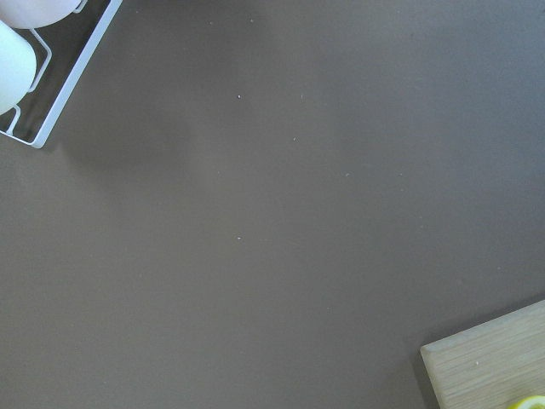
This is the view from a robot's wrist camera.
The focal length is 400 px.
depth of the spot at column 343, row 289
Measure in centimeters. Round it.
around 36 centimeters
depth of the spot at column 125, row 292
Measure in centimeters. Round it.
around 35 centimeters
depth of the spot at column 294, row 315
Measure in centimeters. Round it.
around 36 centimeters
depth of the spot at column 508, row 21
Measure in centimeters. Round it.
around 40 centimeters
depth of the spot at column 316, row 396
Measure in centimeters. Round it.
around 35 centimeters
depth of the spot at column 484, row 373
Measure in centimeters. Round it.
around 34 centimeters
